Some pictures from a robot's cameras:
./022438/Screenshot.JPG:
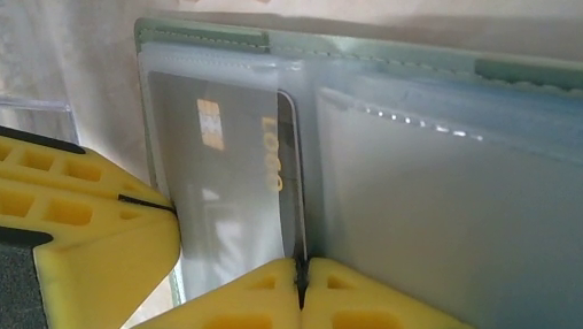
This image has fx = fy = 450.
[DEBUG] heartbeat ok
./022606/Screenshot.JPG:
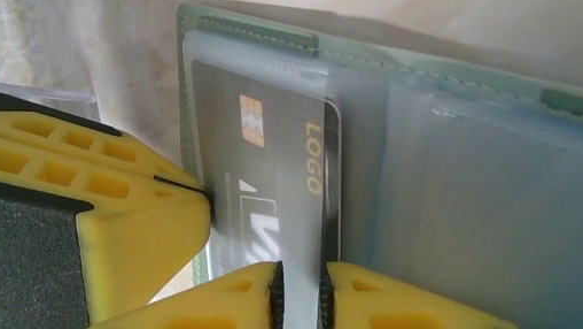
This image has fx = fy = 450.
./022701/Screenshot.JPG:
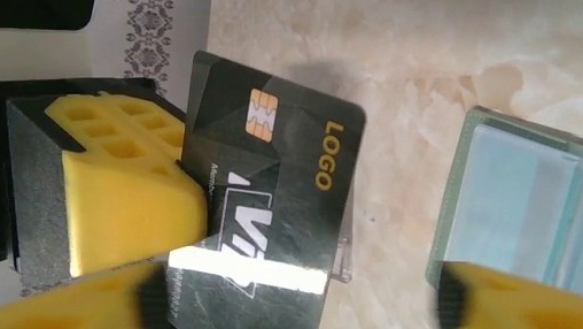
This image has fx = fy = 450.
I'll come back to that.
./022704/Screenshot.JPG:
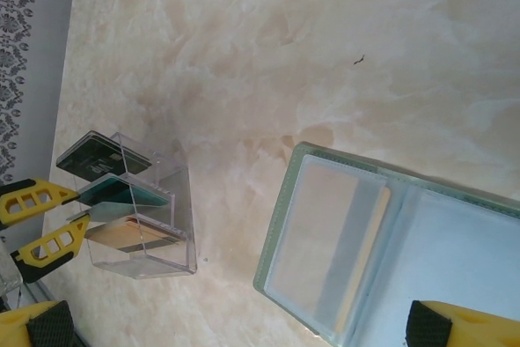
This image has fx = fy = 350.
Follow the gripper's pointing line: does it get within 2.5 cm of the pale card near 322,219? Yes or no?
no
